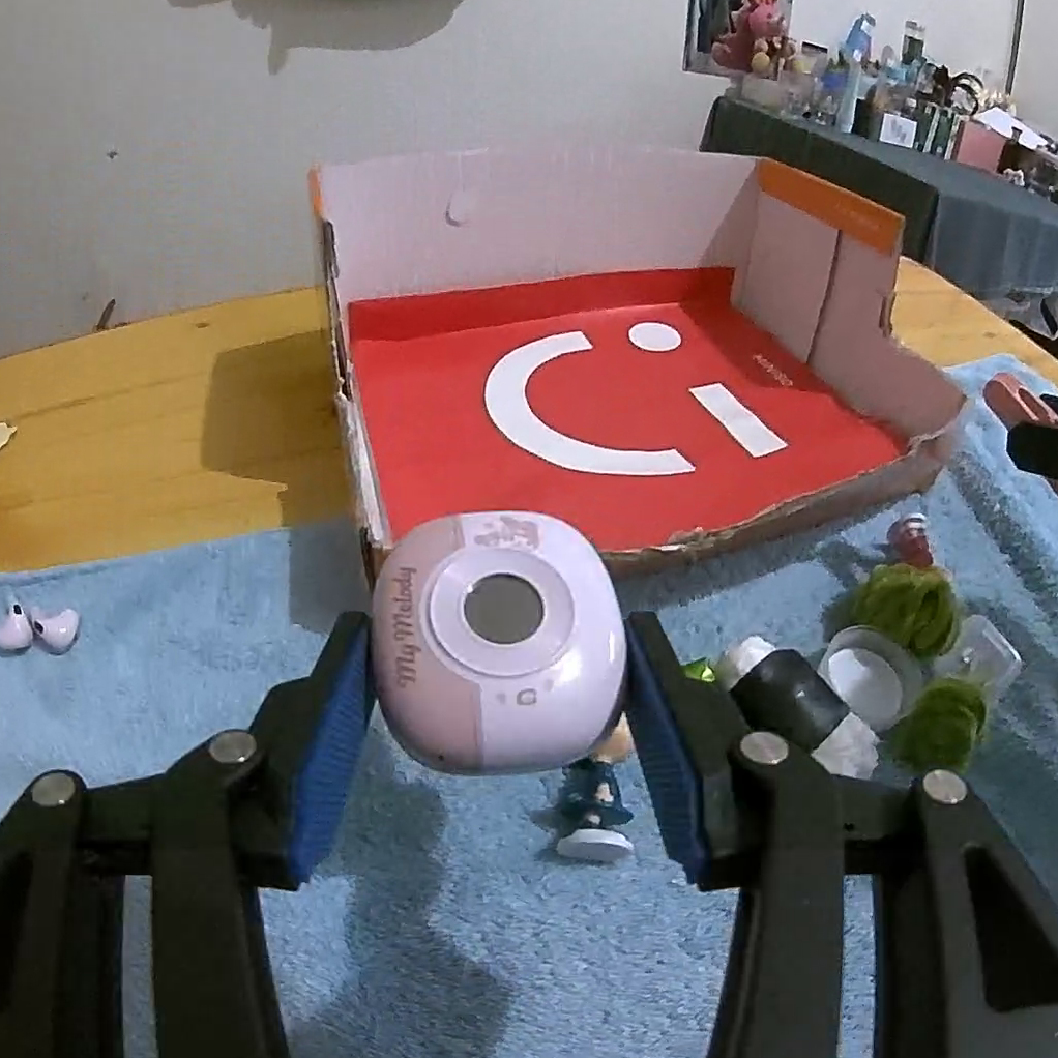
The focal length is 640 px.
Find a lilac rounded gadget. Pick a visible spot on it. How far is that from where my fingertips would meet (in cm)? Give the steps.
Where the fingertips would meet: at (496, 632), depth ≈ 13.1 cm
Lilac rounded gadget: at (498, 652), depth ≈ 10.1 cm
Forward = object depth - fingertip depth = 10.1 - 13.1 = -3.0 cm
Right of the fingertips ≈ 0.0 cm
Down from the fingertips ≈ -0.4 cm
Straight-line distance = sqrt(forward^2 + right^2 + down^2) = sqrt((-3.0)^2 + 0.0^2 + (-0.4)^2) = 3.0 cm
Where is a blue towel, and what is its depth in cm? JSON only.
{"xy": [446, 956], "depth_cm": 13.2}
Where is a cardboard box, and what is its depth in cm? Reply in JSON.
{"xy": [648, 349], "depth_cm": 36.2}
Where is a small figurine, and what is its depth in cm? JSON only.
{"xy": [590, 797], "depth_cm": 15.5}
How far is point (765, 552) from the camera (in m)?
0.245
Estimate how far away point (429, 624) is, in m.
0.103
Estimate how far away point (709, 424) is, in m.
0.306
